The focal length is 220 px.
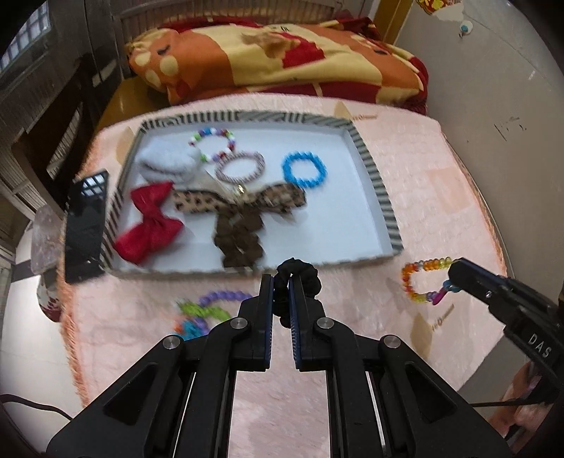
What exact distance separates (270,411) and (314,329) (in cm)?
17.3

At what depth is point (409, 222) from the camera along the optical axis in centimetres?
28.4

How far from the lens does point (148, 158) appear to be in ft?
0.703

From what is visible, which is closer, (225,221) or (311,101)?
(225,221)

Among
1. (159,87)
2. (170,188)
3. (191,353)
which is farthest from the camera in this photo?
(159,87)

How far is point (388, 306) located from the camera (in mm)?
226

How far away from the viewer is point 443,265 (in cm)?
13.2

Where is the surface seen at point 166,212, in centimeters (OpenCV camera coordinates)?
(-13.2, -2.1, 23.0)

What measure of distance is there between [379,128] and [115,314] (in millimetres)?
511

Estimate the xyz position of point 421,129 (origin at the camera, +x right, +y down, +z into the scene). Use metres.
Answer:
(0.335, -0.238, 0.391)

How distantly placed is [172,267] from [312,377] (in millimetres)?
185

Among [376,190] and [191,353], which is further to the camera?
[376,190]

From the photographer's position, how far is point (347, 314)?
8.52 inches

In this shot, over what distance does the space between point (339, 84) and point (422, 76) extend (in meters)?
0.243

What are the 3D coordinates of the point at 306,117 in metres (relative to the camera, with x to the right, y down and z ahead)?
(0.041, -0.171, 0.295)

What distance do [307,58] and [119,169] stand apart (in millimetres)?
360

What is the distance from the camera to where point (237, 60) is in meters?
0.251

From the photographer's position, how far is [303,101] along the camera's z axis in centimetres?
32.5

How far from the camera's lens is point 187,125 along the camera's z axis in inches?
10.84

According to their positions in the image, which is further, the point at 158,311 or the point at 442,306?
the point at 442,306

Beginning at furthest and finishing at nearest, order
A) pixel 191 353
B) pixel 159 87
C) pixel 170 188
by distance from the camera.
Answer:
pixel 159 87
pixel 170 188
pixel 191 353

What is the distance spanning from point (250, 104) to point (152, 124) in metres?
0.156

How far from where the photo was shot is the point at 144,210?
0.210 metres
